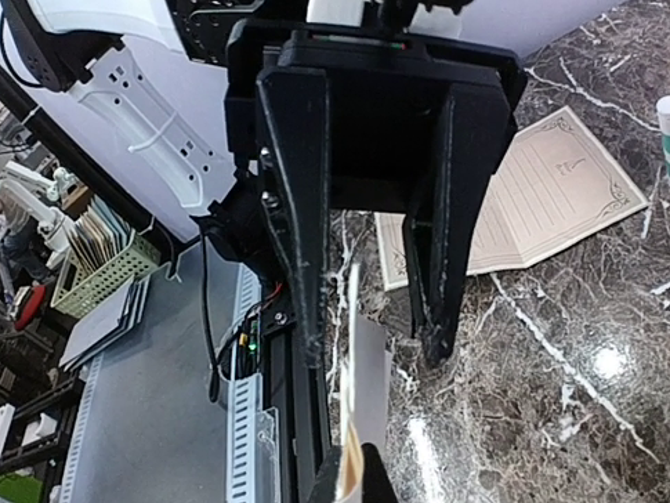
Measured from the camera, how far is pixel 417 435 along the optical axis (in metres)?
0.36

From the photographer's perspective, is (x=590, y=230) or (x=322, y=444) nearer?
(x=590, y=230)

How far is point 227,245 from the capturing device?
1.676 feet

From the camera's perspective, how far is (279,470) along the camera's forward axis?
41.0 centimetres

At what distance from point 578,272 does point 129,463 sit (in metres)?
0.57

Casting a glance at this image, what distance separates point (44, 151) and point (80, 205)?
609 millimetres

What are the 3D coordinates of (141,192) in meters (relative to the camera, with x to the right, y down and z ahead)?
(-0.327, -0.096, 0.752)

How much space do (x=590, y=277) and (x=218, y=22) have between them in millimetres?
334

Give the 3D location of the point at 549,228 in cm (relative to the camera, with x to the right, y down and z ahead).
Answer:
(19.7, -1.9, 40.6)

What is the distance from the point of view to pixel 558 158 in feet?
1.48

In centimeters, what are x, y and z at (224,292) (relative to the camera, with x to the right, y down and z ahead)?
(-15.5, 5.8, 65.4)

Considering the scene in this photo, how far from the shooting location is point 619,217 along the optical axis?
36.5 cm

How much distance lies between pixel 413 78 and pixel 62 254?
1.34 metres

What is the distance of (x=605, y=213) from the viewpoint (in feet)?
1.23

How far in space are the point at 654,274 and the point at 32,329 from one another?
3552 mm

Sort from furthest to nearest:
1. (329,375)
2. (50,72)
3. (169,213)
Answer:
(169,213)
(329,375)
(50,72)

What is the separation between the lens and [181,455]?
1.635ft

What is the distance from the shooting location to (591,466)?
0.26 m

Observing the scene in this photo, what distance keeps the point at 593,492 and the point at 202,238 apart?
0.64 m

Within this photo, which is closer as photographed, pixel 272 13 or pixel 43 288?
pixel 272 13

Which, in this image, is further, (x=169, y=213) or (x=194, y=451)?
(x=169, y=213)

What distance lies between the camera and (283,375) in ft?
1.60

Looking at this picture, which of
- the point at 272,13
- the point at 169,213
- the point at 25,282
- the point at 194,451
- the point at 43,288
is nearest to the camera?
the point at 272,13
